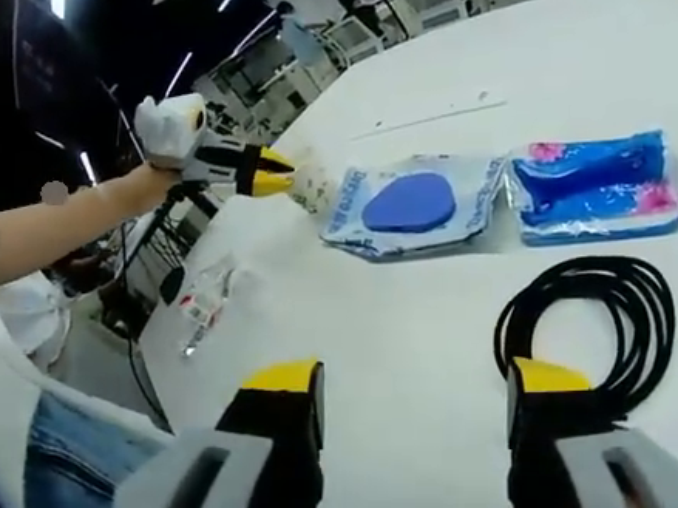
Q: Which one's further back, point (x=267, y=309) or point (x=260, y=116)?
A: Point (x=260, y=116).
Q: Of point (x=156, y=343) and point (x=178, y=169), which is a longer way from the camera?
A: Point (x=156, y=343).
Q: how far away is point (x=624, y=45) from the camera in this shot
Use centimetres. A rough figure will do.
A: ~24 cm.
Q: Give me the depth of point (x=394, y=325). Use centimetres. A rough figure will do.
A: ~26 cm.
